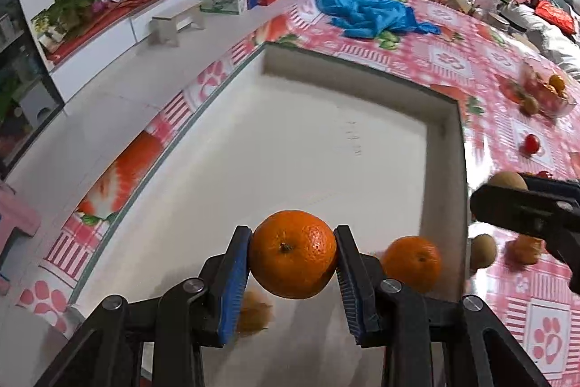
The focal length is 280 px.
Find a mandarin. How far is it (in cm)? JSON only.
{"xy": [292, 255], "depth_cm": 9.8}
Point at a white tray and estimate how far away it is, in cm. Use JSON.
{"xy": [290, 147], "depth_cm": 22.7}
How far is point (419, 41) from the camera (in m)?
0.38
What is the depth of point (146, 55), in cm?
132.8
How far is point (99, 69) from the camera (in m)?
1.14
